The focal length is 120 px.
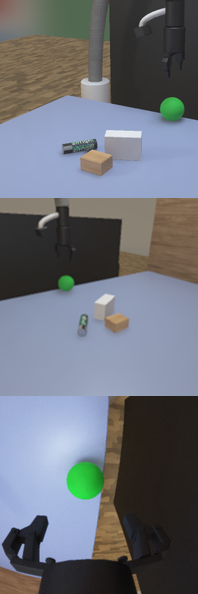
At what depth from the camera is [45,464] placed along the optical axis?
18.8 cm

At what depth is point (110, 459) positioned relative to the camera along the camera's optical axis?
928mm

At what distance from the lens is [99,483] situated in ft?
0.531

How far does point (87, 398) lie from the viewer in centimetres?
14.1

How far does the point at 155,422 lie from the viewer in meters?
0.402

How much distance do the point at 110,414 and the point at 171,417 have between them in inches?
23.03

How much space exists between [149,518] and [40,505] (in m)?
0.439

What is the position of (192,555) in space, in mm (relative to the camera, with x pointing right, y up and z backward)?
(254, -173, -235)

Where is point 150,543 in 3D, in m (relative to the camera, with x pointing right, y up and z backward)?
(0.221, -0.214, -0.465)

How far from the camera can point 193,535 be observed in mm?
249

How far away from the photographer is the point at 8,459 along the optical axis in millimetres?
172

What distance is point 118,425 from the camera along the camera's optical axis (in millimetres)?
801

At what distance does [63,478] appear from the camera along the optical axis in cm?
20.4

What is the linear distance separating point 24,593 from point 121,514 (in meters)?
0.778

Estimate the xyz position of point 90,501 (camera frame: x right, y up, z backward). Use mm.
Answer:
(-16, -13, -234)
